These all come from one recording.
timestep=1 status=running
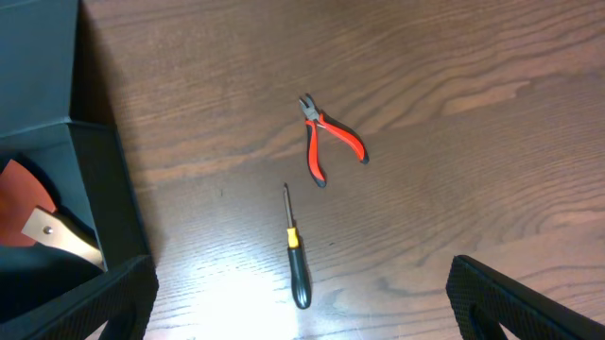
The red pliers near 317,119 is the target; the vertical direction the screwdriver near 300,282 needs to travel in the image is up.
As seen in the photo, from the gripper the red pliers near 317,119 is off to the right.
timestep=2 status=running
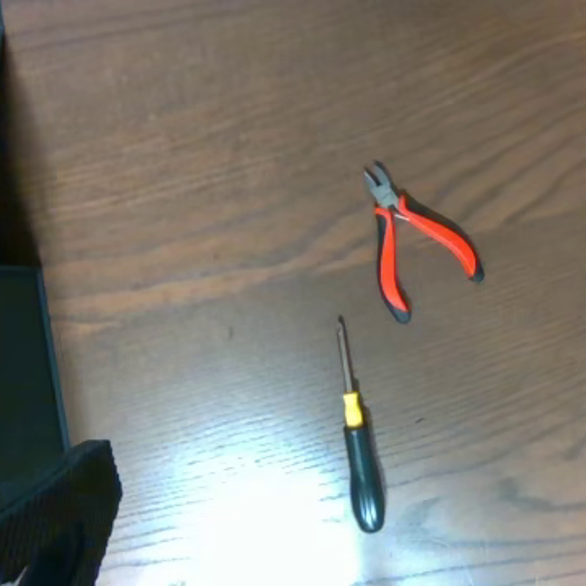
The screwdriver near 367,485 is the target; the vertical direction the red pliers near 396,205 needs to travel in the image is down.
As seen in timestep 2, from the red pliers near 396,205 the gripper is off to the left.
